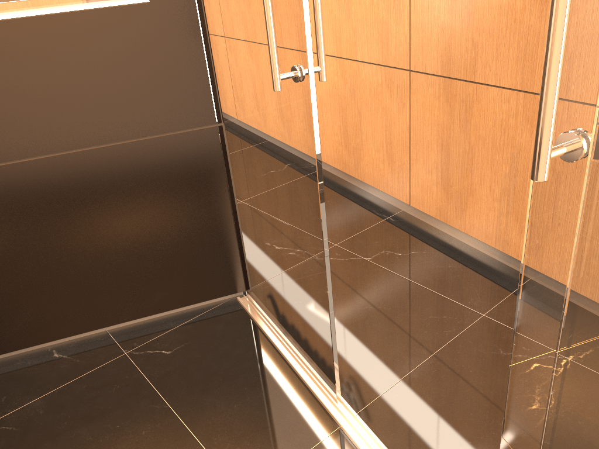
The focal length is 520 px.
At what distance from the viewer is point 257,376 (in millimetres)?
2186

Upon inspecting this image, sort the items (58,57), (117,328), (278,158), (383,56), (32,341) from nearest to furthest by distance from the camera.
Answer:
(278,158)
(58,57)
(32,341)
(117,328)
(383,56)

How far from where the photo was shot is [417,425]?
1.88 meters

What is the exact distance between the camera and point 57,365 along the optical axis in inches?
93.5

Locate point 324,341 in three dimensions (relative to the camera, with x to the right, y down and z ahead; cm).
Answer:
(9, 43, 191)

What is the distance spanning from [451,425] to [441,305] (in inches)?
28.5

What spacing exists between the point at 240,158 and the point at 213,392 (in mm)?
965

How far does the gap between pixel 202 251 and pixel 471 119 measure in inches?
58.2

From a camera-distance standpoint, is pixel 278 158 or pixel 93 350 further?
pixel 93 350

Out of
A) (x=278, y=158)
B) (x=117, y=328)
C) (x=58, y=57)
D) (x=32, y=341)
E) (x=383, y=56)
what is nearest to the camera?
(x=278, y=158)

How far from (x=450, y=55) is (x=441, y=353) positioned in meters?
1.45

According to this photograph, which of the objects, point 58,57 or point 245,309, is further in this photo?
point 245,309

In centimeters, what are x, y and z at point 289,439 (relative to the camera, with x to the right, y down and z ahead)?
(-3, 78, 188)

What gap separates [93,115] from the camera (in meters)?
2.10

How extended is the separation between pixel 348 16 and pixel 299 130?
1.97m

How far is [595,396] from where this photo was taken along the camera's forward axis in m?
0.85

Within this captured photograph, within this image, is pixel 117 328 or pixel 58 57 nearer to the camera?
pixel 58 57

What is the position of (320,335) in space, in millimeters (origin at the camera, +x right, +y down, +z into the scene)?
(79, 411, 1923)

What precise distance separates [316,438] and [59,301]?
133 cm

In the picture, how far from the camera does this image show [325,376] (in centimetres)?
201

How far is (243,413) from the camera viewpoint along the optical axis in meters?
2.01

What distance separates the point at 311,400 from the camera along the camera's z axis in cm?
204

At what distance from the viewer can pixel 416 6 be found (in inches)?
106
